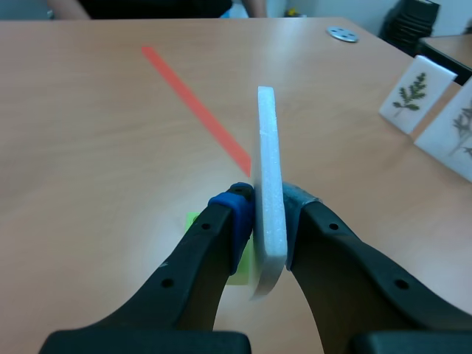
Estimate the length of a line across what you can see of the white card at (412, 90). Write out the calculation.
Real size ~ 5.5 cm
Opposite edges: (399, 81), (433, 105)
Size in pixels = sqrt((433 - 399)**2 + (105 - 81)**2) = 42 px
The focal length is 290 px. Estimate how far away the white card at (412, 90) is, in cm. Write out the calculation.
Depth = focal length * real size / size in pixels = 290 * 5.5 / 42 = 38.0 cm
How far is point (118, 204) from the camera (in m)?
0.23
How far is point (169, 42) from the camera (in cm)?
41.5
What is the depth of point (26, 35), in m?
0.35
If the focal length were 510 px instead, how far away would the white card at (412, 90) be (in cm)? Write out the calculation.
Depth = focal length * real size / size in pixels = 510 * 5.5 / 42 = 66.8 cm
